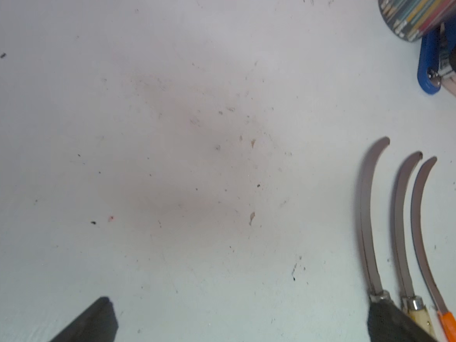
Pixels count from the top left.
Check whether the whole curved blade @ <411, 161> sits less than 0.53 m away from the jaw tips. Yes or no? yes
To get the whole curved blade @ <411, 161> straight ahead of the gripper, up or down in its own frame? down
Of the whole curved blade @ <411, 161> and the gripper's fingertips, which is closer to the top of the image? the whole curved blade @ <411, 161>
